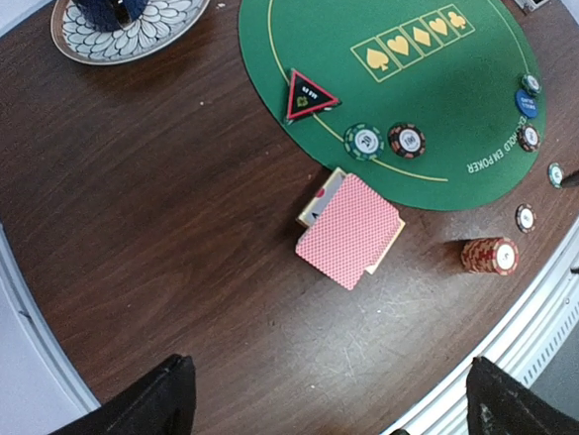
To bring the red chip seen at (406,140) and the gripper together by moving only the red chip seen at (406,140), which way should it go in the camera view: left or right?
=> Left.
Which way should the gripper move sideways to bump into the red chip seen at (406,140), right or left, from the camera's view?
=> Right.
